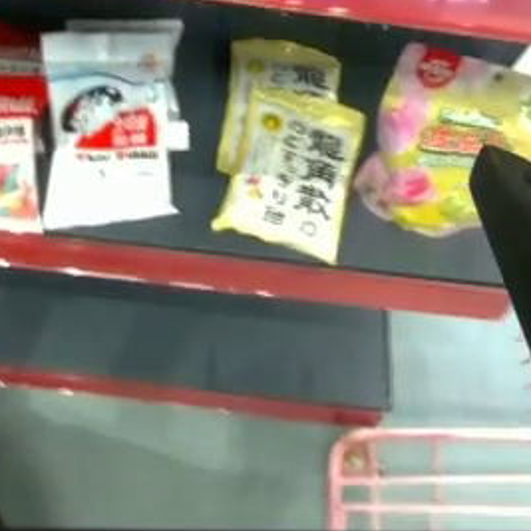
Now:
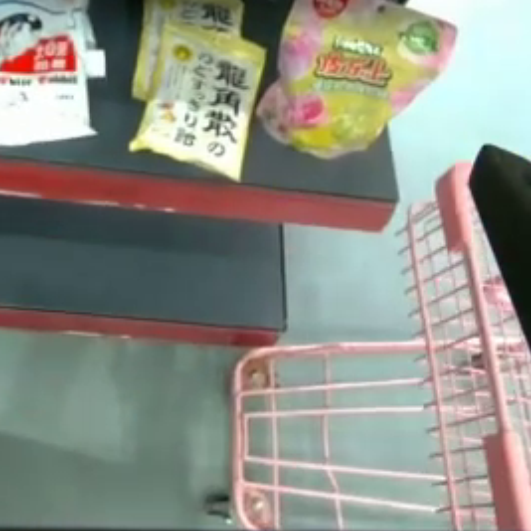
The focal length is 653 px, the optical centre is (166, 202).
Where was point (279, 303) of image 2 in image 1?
[383, 387]
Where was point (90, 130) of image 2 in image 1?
[171, 208]
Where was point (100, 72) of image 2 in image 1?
[182, 145]
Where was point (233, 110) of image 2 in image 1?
[327, 184]
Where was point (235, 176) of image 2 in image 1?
[330, 258]
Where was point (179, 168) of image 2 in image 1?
[268, 249]
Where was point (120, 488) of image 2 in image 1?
out of view
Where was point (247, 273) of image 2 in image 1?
[348, 345]
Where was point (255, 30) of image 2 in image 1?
[353, 92]
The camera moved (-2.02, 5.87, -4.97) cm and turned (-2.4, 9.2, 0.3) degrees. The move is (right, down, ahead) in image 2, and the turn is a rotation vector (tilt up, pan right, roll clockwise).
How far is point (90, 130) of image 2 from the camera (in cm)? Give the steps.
Same point in image 1: (171, 208)
Lens distortion: small
Corrected for the turn = (171, 208) rotated by (2.4, -9.2, -0.3) degrees = (65, 181)
Parallax in y = 181 - 130 = 51 px
Pixels from centre = 181 - 202 = -21 px
Depth = (focal length · move down - pixels from centre · move ahead) / parallax = (653 · 5.87 - (-21) · (-4.97)) / 51 = (3833.11 - 104.37) / 51 = 3728.74 / 51 = 73.1 cm
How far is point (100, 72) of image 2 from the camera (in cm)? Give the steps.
Same point in image 1: (182, 145)
Lens distortion: small
Corrected for the turn = (182, 145) rotated by (2.4, -9.2, -0.3) degrees = (76, 117)
Parallax in y = 117 - 72 = 45 px
Pixels from centre = 117 - 202 = -85 px
Depth = (focal length · move down - pixels from centre · move ahead) / parallax = (653 · 5.87 - (-85) · (-4.97)) / 45 = (3833.11 - 422.45) / 45 = 3410.66 / 45 = 75.8 cm
